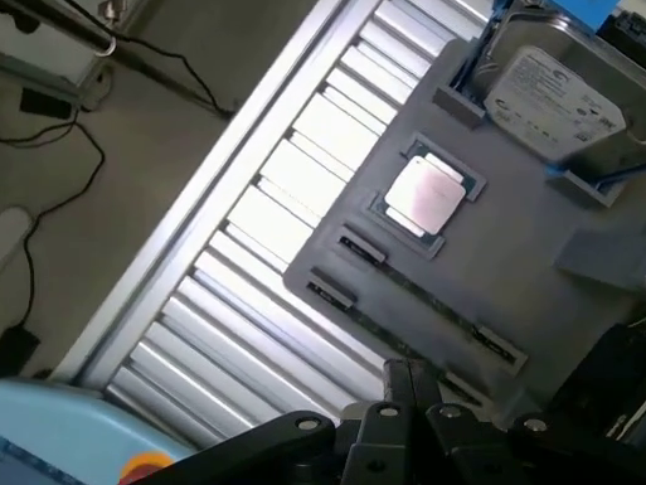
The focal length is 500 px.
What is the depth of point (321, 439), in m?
0.10
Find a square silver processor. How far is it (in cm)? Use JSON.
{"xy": [426, 194], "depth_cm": 32.2}
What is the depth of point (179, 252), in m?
0.35
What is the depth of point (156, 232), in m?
0.35
